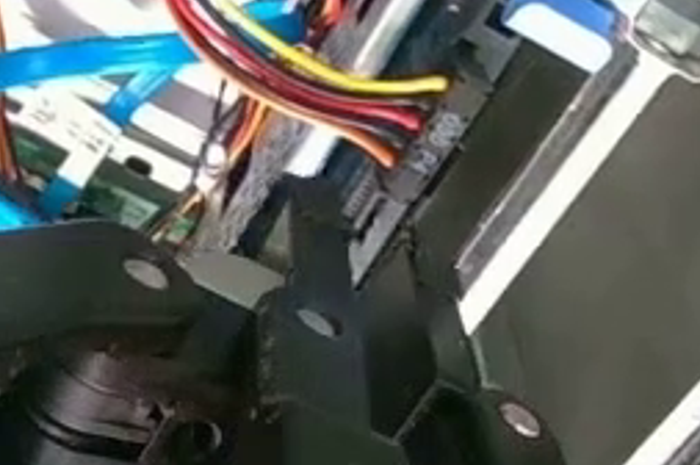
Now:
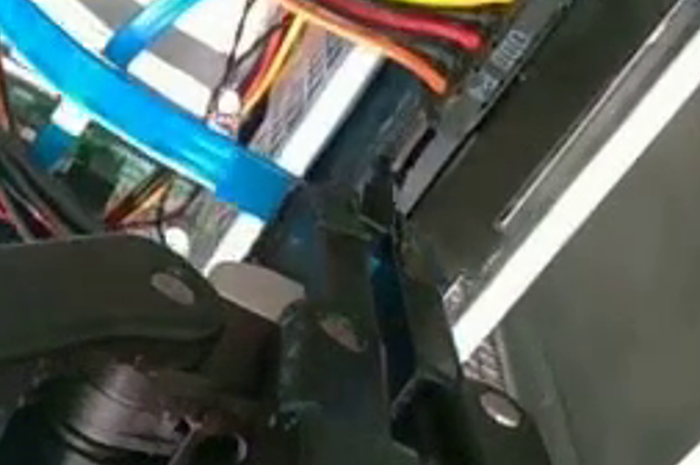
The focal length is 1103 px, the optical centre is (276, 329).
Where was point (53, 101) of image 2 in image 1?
[60, 154]
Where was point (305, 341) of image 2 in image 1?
moved
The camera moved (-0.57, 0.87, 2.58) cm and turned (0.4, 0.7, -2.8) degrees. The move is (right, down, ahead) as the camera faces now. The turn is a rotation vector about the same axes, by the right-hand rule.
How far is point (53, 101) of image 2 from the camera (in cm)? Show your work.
In image 1: (60, 154)
Lens distortion: small
With the camera's turn undone = (60, 154) rotated by (-0.4, -0.7, 2.8) degrees = (55, 151)
Disparity in y = 151 - 101 = 50 px
Pixels from centre = 151 - 329 = -178 px
Depth = (focal length * move down - pixels from centre * move ahead) / disparity = (1103 * 0.87 - (-178) * 2.58) / 50 = (959.61 - (-459.24)) / 50 = 1418.85 / 50 = 28.4 cm
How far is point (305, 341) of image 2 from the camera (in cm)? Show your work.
In image 1: it moved, so can't triangulate
Depth by eye: about 11.4 cm
